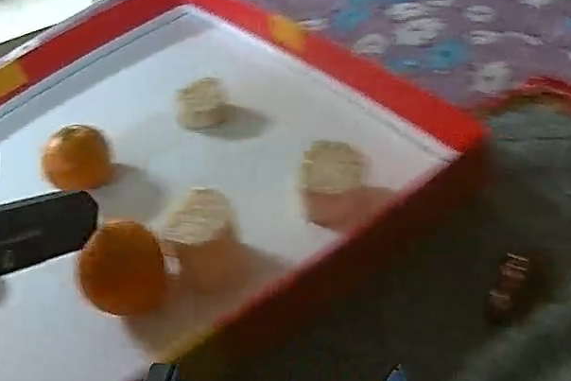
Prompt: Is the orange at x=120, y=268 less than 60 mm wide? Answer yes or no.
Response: yes

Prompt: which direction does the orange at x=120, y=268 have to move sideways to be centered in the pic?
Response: right

